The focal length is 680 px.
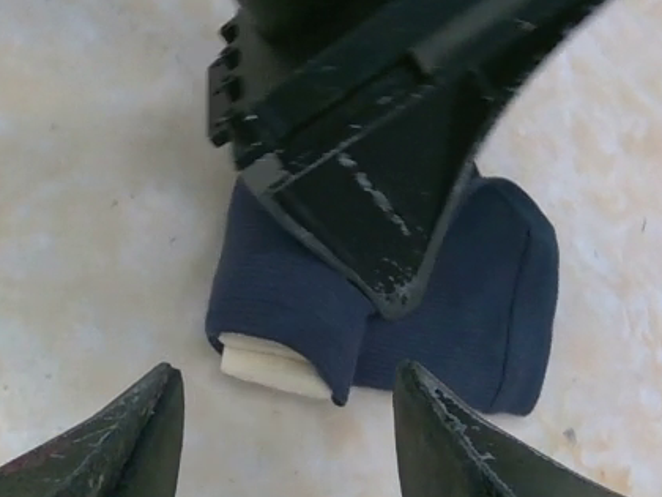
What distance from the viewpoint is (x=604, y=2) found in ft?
0.51

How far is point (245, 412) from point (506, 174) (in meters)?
0.16

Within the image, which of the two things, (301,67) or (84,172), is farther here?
(84,172)

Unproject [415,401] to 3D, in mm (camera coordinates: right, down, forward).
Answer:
(15, 28, 124)

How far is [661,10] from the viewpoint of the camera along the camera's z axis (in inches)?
15.76

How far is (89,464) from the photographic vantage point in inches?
3.41

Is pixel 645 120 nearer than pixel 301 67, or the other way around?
pixel 301 67

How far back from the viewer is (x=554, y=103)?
0.33 m

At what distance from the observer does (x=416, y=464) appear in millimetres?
120

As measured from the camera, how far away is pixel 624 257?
1.051 ft

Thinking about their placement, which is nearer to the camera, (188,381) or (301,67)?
(301,67)

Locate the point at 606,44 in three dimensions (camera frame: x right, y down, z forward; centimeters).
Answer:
(14.4, -10.6, 36.7)

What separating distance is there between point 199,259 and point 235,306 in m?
0.04

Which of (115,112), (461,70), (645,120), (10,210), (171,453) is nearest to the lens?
(171,453)

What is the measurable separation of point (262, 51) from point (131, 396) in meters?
0.09

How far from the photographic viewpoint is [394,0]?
0.14 m

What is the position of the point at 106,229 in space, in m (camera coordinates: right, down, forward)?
(-0.072, -0.006, 0.216)

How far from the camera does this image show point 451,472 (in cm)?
9.4

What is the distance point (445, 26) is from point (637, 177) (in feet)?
0.78

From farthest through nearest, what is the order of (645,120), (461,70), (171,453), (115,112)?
1. (645,120)
2. (115,112)
3. (461,70)
4. (171,453)

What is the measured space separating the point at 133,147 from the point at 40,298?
0.06 meters

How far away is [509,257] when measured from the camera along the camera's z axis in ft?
0.82

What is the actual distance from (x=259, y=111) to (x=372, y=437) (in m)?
0.13
